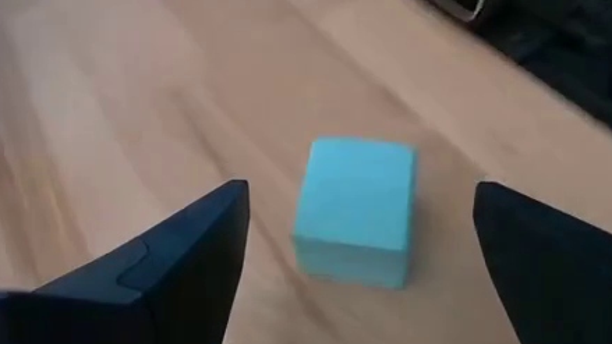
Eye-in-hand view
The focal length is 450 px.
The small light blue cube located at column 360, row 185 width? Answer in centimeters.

2.8

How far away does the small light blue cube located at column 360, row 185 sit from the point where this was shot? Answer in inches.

4.6

